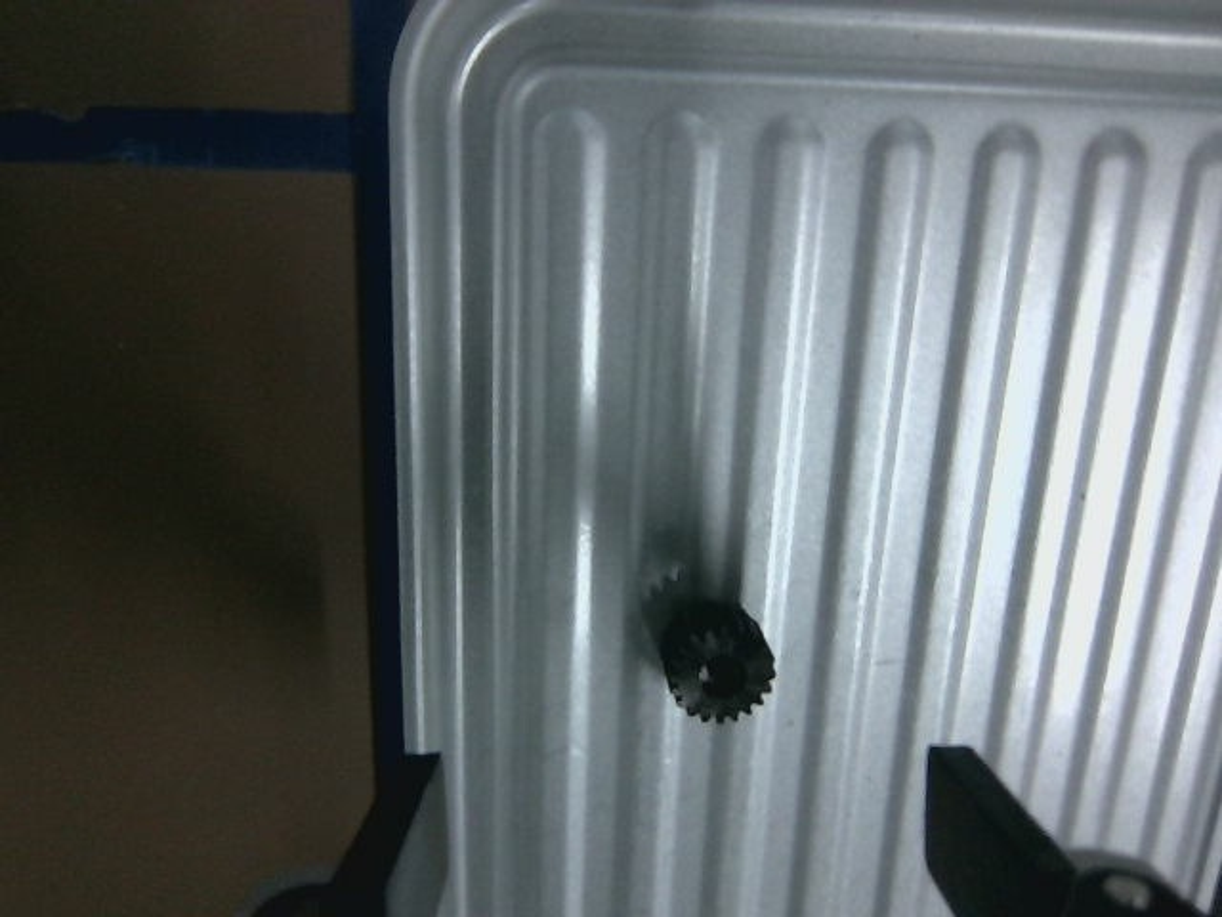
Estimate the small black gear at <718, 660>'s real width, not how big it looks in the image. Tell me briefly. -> Approximately 2.2 centimeters.
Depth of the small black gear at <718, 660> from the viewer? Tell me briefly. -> Somewhere near 17.5 centimeters.
